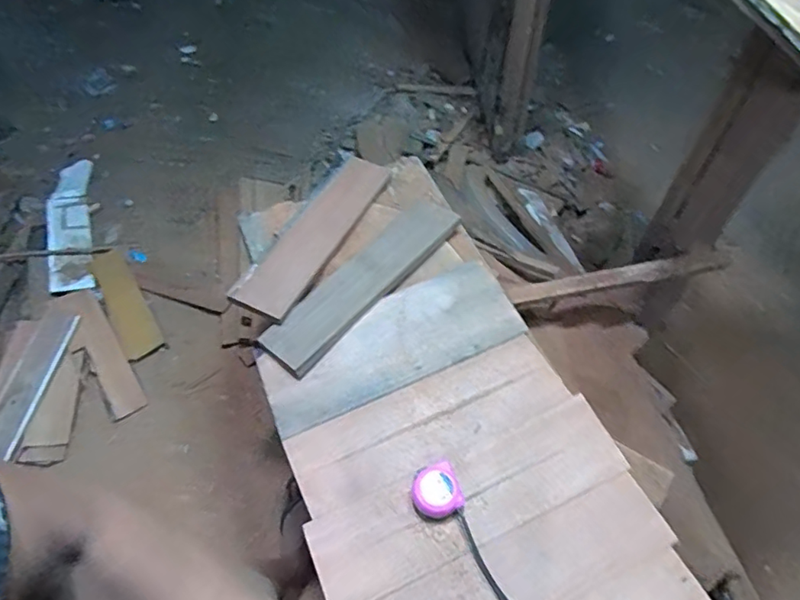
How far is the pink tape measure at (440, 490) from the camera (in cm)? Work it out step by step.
Edges: (424, 467), (446, 518)
Real span ~ 7.6 cm
Span in pixels = sqrt((446 - 424)**2 + (518 - 467)**2) = 56 px
Focal length ~ 540 px
Depth = focal length * real span / span in pixels = 540 * 7.6 / 56 = 73.3 cm
